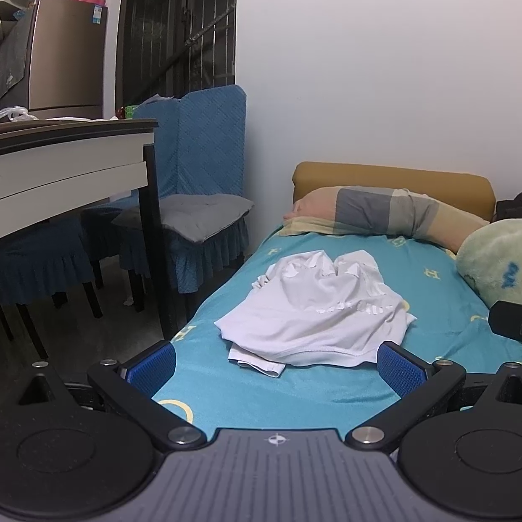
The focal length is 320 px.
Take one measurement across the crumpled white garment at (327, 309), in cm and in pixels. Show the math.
Real span: about 30.3 cm
Endpoints: (214, 323), (404, 300)
Span in the image = sqrt((404 - 214)^2 + (323 - 300)^2) = 191 px
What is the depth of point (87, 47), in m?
1.288
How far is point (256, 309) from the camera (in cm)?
49.1
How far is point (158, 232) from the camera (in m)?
0.937
